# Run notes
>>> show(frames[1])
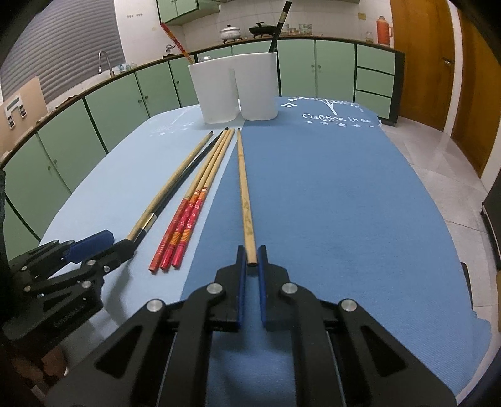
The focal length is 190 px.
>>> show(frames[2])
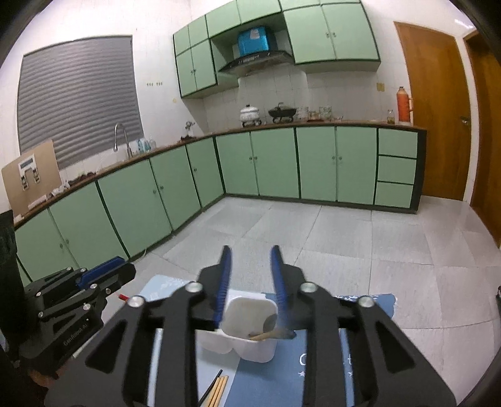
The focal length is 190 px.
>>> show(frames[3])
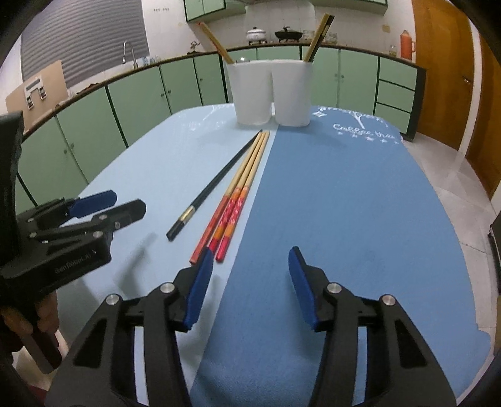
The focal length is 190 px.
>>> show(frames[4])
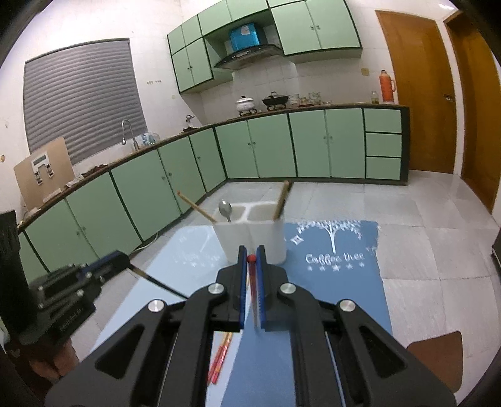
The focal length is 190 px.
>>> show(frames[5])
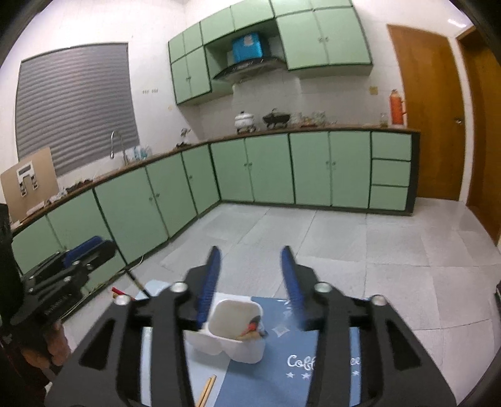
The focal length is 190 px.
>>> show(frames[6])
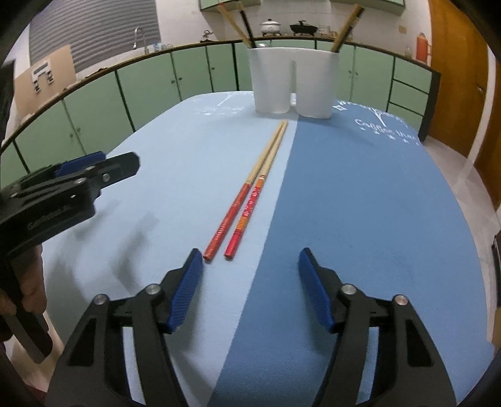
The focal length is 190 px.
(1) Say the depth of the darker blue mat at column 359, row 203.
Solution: 0.155 m.
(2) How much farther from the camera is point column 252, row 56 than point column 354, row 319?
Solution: 0.193 m.
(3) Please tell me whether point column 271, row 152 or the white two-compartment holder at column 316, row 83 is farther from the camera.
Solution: The white two-compartment holder at column 316, row 83.
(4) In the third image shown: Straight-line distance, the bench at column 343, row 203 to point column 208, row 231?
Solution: 0.134 m.
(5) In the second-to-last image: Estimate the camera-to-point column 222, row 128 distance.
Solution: 2.534 m.
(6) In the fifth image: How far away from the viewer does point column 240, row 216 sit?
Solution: 1.969 m.
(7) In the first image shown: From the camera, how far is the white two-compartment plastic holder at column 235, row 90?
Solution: 0.295 m.
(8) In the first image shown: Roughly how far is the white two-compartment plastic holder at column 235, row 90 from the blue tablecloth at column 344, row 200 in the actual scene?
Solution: 0.262 m.
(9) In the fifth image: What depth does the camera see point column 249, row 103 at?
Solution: 2.199 m.
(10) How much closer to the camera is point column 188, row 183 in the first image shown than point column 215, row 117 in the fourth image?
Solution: 2.494 m.
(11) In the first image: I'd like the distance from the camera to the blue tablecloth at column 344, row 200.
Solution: 0.164 m.
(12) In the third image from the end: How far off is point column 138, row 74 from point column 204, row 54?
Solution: 0.866 m.
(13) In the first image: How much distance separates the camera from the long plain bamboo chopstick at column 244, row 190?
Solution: 0.177 m.
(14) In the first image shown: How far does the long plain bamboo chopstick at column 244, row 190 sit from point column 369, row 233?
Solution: 0.117 m.
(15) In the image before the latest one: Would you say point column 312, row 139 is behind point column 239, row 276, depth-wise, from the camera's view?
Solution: Yes.
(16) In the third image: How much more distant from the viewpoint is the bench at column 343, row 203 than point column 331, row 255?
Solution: 0.038 m.
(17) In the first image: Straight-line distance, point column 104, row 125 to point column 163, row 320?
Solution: 1.605 m.
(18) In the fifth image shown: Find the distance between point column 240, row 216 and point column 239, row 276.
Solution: 0.856 m.
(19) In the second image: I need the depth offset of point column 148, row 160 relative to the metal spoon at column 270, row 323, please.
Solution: 1.172 m.
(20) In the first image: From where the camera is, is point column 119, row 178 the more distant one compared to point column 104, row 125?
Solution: No.
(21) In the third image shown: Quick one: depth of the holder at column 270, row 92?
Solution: 0.299 m.
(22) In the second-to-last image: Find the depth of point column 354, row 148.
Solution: 1.388 m.
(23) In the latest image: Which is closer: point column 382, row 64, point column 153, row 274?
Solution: Point column 153, row 274.
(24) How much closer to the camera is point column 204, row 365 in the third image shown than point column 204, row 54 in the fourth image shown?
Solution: 1.696 m.
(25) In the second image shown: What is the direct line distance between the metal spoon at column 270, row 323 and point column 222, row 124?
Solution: 2.706 m.
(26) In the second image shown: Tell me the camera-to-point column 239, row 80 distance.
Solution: 2.120 m.
